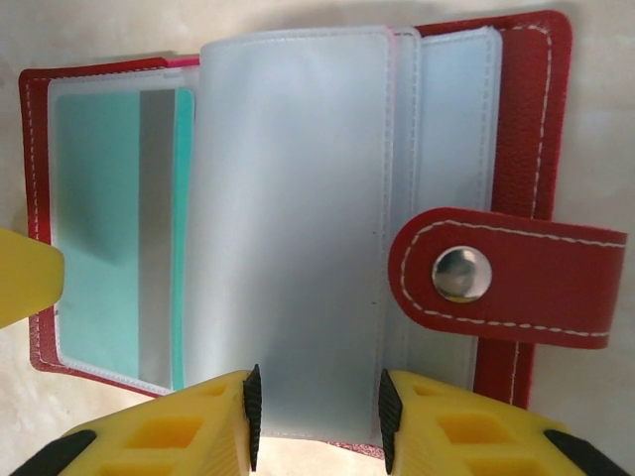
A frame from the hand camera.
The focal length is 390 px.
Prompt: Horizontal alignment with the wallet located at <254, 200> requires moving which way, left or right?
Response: left

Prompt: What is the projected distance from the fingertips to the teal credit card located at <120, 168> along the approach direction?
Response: about 4.4 cm

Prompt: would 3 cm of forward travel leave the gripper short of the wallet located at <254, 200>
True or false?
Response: false

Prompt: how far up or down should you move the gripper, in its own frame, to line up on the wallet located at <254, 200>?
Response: 4.2 cm up

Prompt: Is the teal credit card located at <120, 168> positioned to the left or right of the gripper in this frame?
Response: left

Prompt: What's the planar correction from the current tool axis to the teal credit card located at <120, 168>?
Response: 5.8 cm to the left; 4.3 cm up

